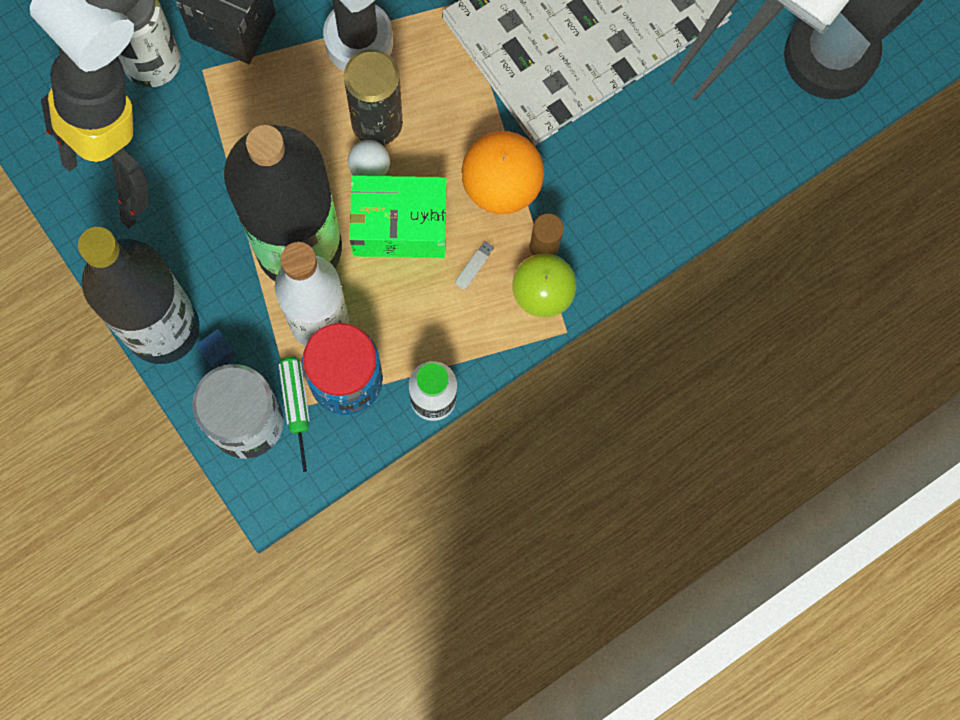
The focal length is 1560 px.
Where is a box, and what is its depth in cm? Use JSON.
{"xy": [398, 216], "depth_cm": 153.0}
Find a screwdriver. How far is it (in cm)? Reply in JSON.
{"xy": [295, 399], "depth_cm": 153.5}
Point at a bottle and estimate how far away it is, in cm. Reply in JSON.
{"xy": [137, 297], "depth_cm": 135.8}
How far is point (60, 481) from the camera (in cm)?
216.0
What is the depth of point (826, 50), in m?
1.574
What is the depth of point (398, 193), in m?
1.535
